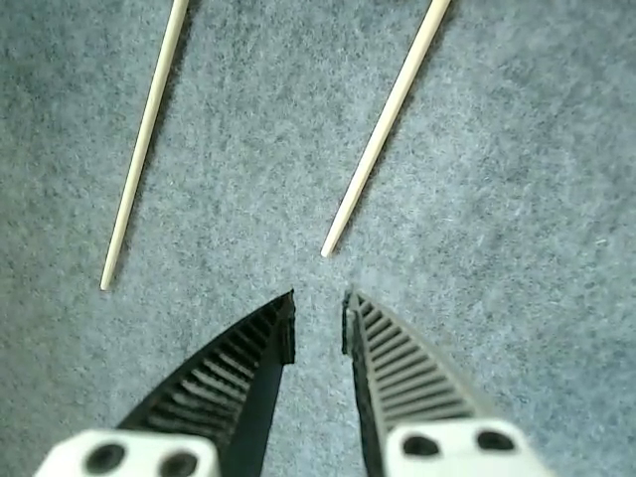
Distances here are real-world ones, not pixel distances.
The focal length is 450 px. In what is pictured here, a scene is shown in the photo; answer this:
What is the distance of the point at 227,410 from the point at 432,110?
0.135m

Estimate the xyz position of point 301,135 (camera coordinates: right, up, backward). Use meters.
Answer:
(-0.007, 0.045, -0.197)

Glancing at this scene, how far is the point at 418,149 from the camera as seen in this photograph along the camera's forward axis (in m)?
0.180

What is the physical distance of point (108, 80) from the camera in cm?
22.2

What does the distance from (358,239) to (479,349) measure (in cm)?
7.2

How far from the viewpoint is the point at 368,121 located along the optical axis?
18.5cm

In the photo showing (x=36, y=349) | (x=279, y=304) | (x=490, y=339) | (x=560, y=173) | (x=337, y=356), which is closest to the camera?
(x=279, y=304)

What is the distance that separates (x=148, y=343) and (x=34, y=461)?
206 mm

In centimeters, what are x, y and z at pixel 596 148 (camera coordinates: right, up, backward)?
(9.8, 3.2, -15.9)

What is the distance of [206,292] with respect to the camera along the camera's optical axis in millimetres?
246

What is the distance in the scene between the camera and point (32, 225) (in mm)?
276

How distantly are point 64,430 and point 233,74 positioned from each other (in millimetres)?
302

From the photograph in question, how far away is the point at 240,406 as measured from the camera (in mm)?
87

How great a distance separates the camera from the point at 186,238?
0.238m

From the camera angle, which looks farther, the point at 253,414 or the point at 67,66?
the point at 67,66

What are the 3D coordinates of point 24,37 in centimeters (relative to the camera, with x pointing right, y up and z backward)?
(-15.3, 10.4, -23.2)

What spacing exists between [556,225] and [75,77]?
0.768 feet

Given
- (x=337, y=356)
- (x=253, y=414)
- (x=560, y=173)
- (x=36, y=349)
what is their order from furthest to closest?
(x=36, y=349) → (x=337, y=356) → (x=560, y=173) → (x=253, y=414)

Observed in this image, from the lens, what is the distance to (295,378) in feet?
0.799

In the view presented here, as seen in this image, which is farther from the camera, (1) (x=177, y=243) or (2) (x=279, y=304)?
(1) (x=177, y=243)

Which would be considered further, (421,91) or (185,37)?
(185,37)

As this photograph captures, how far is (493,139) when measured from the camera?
169mm

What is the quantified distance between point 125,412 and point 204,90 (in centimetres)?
22.7
